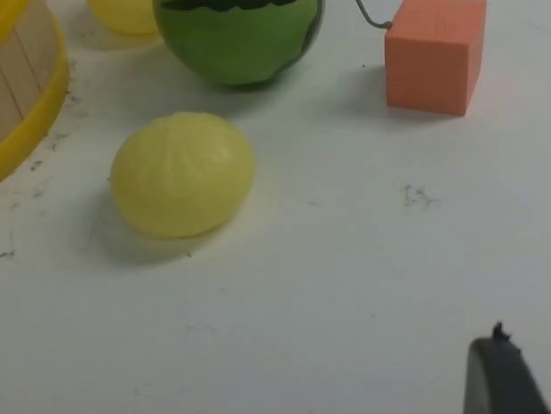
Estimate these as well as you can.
Operator: How far does the camera sit from the spot at pixel <154, 49>? I need it in cm.
Robot: Its depth is about 41.4 centimeters.
Operator: Where along the depth axis is the spot at pixel <377, 82>, counting from the camera? I need it in cm.
Robot: Depth: 36.7 centimeters.
Operator: Find out if the spot at pixel <6, 392> is farther than 56 centimeters from the camera
Reply YES or NO.
Robot: NO.
Operator: The spot at pixel <385, 223> is less than 14 centimeters from camera, true? Reply YES or NO.
Robot: NO.
